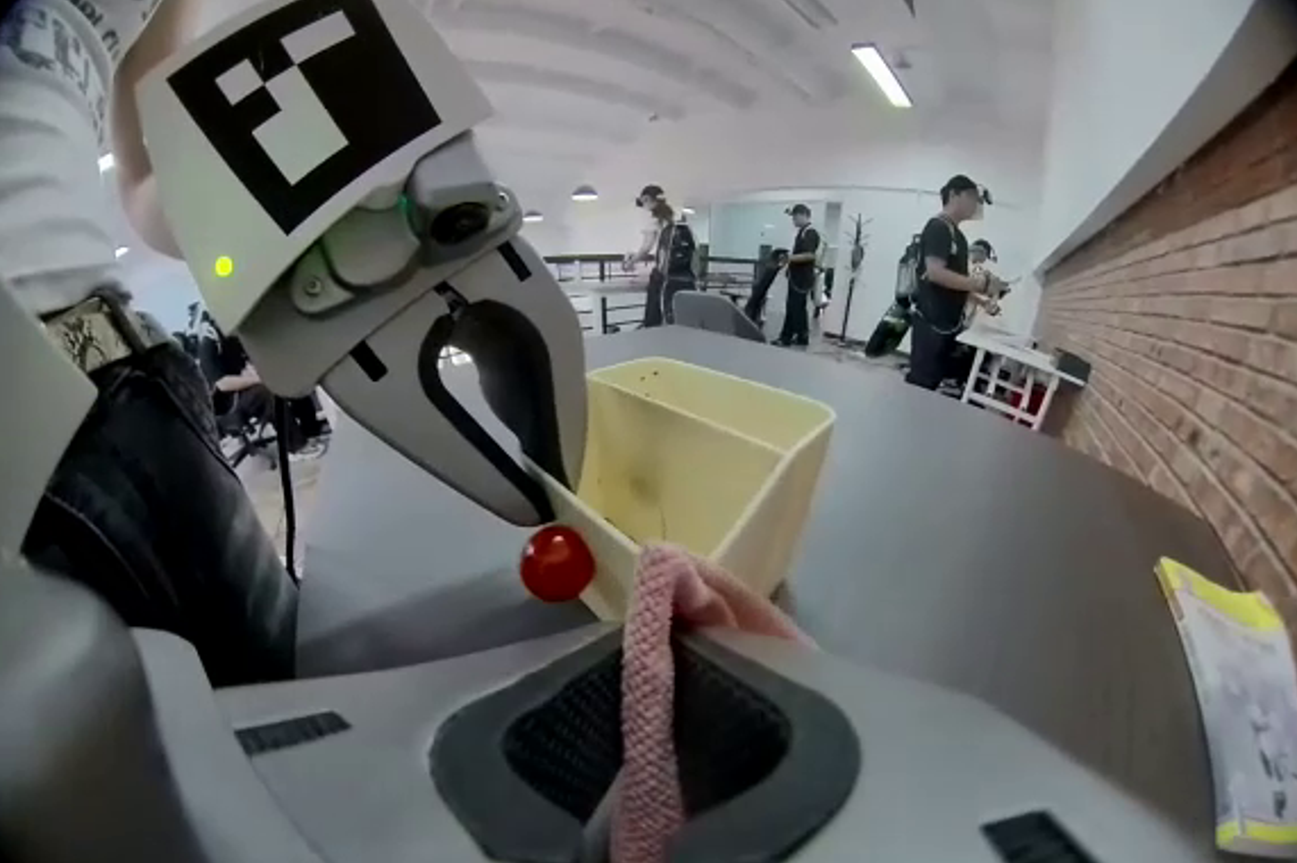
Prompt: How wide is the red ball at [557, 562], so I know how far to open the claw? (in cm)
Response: 2.9 cm

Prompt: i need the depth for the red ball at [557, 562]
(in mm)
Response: 119 mm

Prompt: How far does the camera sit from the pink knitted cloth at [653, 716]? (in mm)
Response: 76 mm

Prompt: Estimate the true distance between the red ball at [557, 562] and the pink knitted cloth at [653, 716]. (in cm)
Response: 6.3 cm

